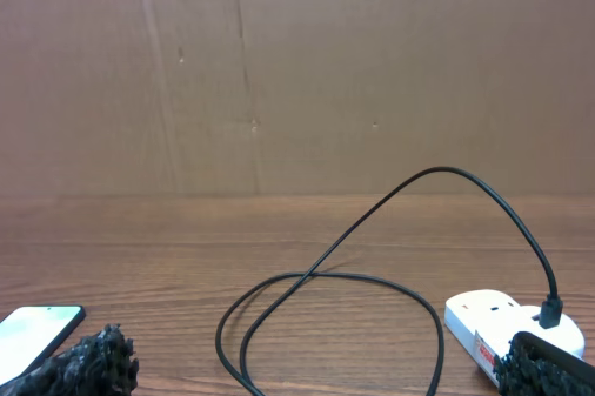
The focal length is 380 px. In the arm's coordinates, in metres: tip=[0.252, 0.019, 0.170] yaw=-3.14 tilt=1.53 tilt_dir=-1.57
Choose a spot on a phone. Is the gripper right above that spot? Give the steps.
Phone: at (9, 353)
Spot straight below the gripper: below the picture
Offset right in the picture ≈ -0.288 m
Offset up in the picture ≈ 0.171 m
Picture right, in the arm's axes = (cos(yaw), sin(yaw)) = (cos(-3.14), sin(-3.14)) = (-1.000, -0.002)
Picture up, in the arm's axes = (-sin(yaw), cos(yaw)) = (0.002, -1.000)
Move = offset right * picture right + offset up * picture up = -0.288 * (-1.000, -0.002) + 0.171 * (0.002, -1.000) = (0.288, -0.170) m
Goal = tip + move = (0.252, 0.019) + (0.288, -0.170) = (0.540, -0.151) m
Length of the move = sqrt(0.288^2 + (-0.170)^2) = 0.334 m
Lined up (within 0.02 m)? 0.334 >= 0.02, so no
